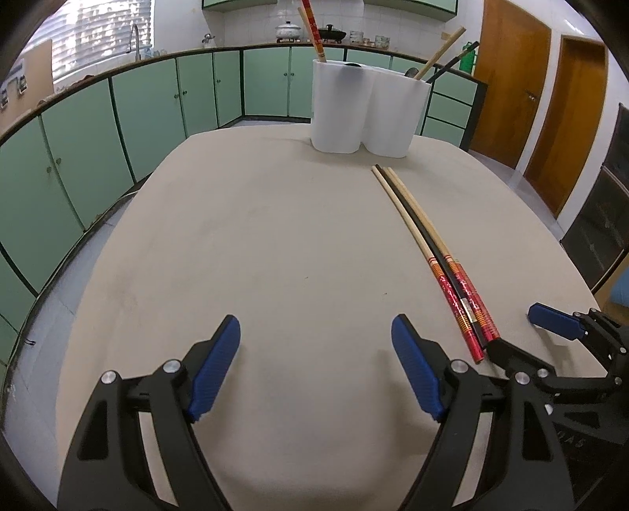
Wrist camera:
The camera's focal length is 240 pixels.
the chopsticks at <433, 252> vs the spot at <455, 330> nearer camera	The spot at <455, 330>.
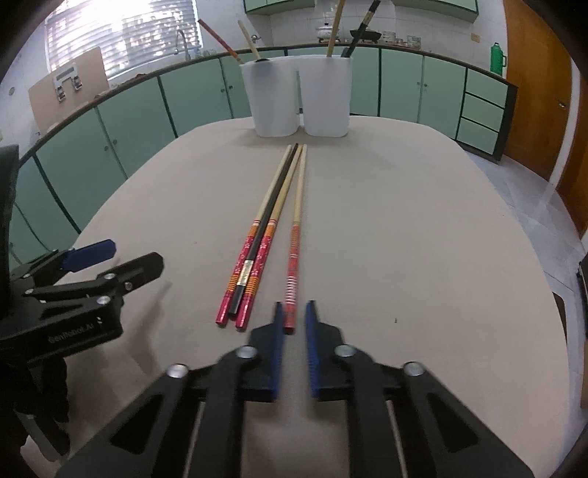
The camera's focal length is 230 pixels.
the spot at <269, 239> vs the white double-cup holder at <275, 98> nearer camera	The spot at <269, 239>.
